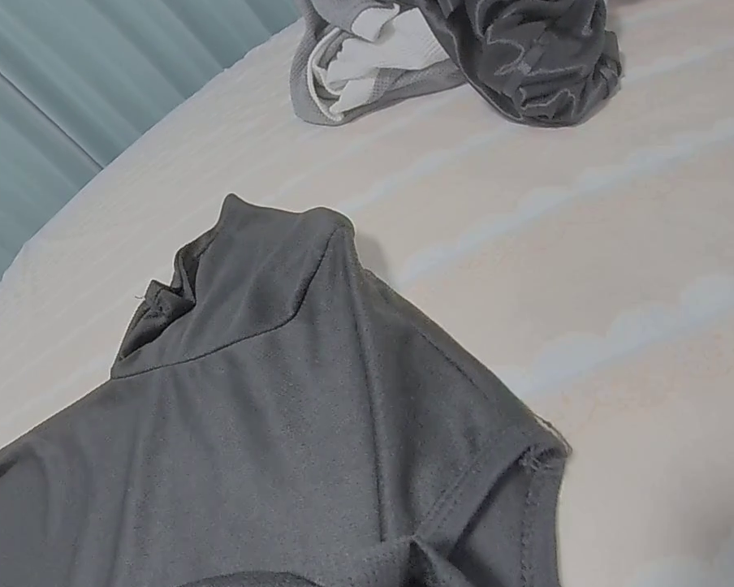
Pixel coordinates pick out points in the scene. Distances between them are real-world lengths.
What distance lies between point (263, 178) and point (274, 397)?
0.250m

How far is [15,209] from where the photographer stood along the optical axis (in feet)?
4.479

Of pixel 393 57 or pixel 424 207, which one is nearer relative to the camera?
pixel 424 207

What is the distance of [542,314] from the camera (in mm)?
163

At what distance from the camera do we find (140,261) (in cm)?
39.6

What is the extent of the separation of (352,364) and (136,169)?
0.796m

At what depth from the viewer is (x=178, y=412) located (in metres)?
0.199

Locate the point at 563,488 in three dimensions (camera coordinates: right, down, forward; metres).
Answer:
(0.061, 0.052, 0.118)

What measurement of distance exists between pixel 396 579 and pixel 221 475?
9.6 cm

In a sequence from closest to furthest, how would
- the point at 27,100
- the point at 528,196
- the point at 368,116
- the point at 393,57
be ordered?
the point at 528,196
the point at 393,57
the point at 368,116
the point at 27,100

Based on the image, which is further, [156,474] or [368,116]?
[368,116]

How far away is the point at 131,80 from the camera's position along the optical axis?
126.4cm

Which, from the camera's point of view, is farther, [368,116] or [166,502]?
[368,116]

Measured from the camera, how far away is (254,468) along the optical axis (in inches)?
6.16

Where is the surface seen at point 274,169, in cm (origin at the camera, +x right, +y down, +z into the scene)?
(-7.6, -11.2, 37.8)

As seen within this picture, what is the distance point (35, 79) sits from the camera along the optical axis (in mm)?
1144

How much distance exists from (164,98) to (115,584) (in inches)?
61.28

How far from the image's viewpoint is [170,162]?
0.626 metres

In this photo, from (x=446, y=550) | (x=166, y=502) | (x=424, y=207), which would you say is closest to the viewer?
(x=446, y=550)

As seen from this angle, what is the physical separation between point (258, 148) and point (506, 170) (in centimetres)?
28.9

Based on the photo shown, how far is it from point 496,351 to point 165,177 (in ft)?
1.847

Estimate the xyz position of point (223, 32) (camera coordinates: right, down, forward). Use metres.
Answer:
(-0.388, -0.869, 1.269)

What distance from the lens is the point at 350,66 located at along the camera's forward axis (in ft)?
1.121
